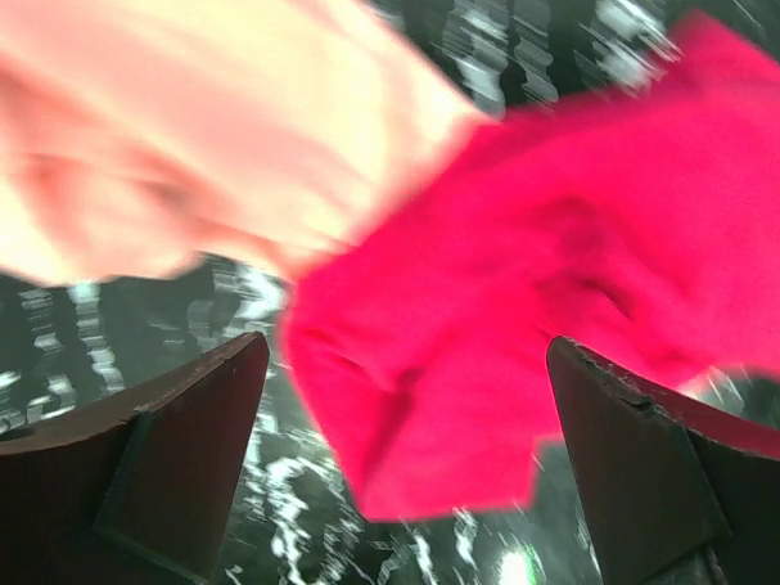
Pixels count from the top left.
The gripper's remaining advance to be level with the red cloth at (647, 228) is 13 cm.
Relative to the jaws, the side-to-side position of the red cloth is 14 cm to the right.
